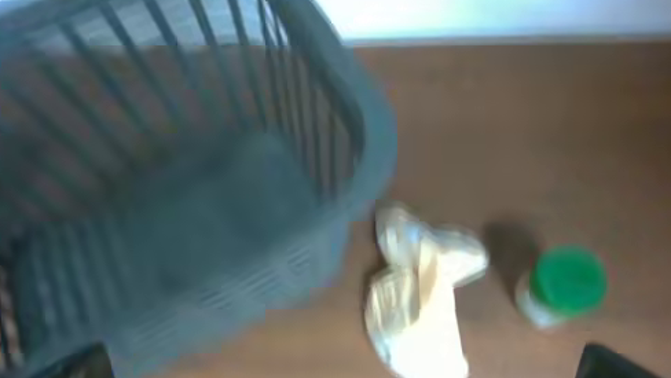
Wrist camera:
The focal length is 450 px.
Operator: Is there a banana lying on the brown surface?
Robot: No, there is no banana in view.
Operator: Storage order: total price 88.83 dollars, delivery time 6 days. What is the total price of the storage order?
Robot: 88.83 dollars
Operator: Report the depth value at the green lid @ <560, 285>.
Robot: Estimated at 0.420 m.
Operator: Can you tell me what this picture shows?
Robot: A grey slatted plastic basket sits on a brown surface beside a crumpled whitish item and a small container with a green top.
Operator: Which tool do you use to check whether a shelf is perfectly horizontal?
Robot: A spirit level
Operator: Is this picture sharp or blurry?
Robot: Blurry
